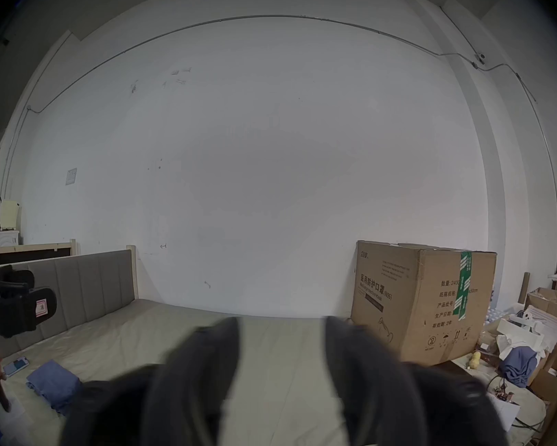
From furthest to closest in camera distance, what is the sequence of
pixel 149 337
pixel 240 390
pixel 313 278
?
pixel 313 278
pixel 149 337
pixel 240 390

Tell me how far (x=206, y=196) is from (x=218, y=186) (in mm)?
103

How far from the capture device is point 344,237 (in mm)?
1140

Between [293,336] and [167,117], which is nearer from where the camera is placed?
[293,336]

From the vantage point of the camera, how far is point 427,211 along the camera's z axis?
1131 mm

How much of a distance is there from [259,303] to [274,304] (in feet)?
0.300

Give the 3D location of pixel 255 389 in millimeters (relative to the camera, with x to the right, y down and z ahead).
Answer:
(-76, 530, 471)

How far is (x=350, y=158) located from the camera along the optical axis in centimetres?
115.7

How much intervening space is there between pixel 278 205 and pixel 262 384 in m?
0.915

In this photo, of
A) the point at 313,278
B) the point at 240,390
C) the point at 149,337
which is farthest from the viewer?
the point at 313,278

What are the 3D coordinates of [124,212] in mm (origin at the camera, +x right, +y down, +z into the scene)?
(-1148, -102, 1172)

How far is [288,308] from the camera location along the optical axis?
3.684 ft

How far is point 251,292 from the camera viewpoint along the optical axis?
1.131 metres

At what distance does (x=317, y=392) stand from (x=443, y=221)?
1.414 meters

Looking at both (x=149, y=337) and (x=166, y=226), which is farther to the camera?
(x=166, y=226)

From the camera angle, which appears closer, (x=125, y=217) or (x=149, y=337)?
(x=149, y=337)

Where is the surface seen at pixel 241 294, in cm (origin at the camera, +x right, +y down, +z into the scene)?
(-23.1, 43.6, 113.1)

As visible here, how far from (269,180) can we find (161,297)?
3.553 feet

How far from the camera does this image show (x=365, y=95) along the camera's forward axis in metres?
1.174

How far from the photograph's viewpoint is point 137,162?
1188mm

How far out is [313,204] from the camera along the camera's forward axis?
3.776ft

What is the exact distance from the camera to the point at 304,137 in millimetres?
1170

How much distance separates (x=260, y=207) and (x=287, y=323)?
2.269 feet
